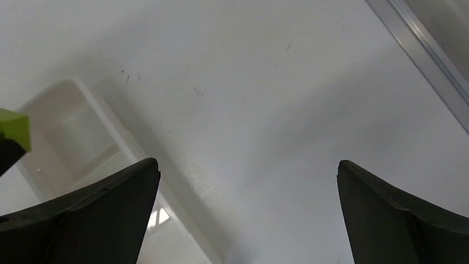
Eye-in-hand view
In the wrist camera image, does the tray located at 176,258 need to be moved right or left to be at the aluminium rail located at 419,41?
right
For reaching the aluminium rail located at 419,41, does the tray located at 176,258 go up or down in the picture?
up
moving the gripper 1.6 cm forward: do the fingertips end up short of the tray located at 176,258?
yep
